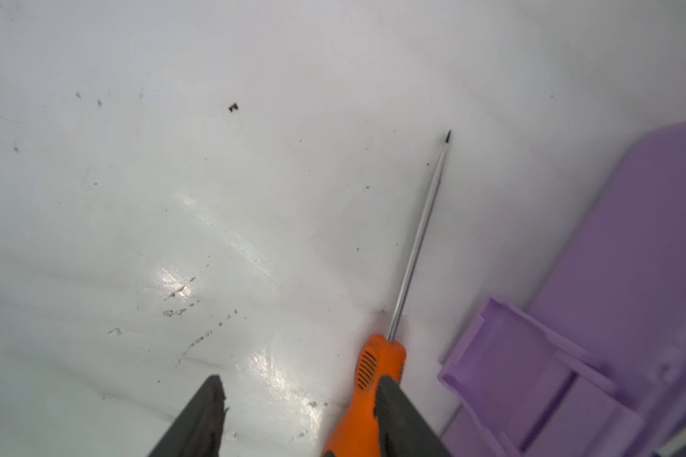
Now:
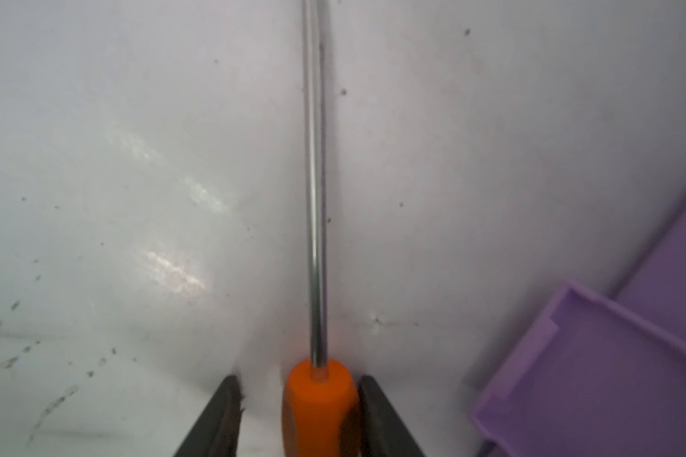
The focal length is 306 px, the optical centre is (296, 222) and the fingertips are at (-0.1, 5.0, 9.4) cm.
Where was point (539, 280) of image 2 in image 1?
[479, 295]
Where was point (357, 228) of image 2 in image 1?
[372, 255]
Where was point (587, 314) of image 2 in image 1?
[499, 311]
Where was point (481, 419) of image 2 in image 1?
[447, 381]
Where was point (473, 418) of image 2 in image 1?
[442, 381]
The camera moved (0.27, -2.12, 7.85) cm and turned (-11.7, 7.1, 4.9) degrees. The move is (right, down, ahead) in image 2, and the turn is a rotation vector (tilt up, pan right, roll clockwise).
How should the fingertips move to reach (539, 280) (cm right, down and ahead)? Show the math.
In image 1: (479, 295)
Lens distortion: small
With the camera's turn undone = (479, 295) rotated by (11.7, -7.1, -4.9) degrees = (430, 216)
Disparity in x = 430 - 539 = -109 px
Pixels from centre = 430 - 296 = 134 px
Depth = (focal length * move right - pixels from centre * move ahead) / disparity = (306 * 0.27 - 134 * 7.85) / (-109) = (82.62 - 1051.9) / (-109) = -969.28 / (-109) = 8.9 cm
Right of the camera = (x - centre x) * depth / focal length = (539 - 296) * 8.9 / 306 = 7.1 cm
Down from the camera = (y - centre y) * depth / focal length = (280 - 222) * 8.9 / 306 = 1.7 cm
From the fingertips = (right, down, depth) - fingertips = (7.1, 1.7, 8.9) - (-0.1, 5.0, 9.4) = (7.2, -3.3, -0.5) cm
Would the fingertips close on that exact spot? no
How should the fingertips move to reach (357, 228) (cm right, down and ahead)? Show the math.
In image 1: (372, 255)
Lens distortion: small, but non-square pixels can throw off triangulation
Depth: about 8.4 cm
Right of the camera = (x - centre x) * depth / focal length = (357 - 296) * 8.4 / 306 = 1.7 cm
Down from the camera = (y - centre y) * depth / focal length = (228 - 222) * 8.4 / 306 = 0.2 cm
From the fingertips = (right, down, depth) - fingertips = (1.7, 0.2, 8.4) - (-0.1, 5.0, 9.4) = (1.8, -4.8, -1.0) cm
Would the fingertips close on that exact spot? no
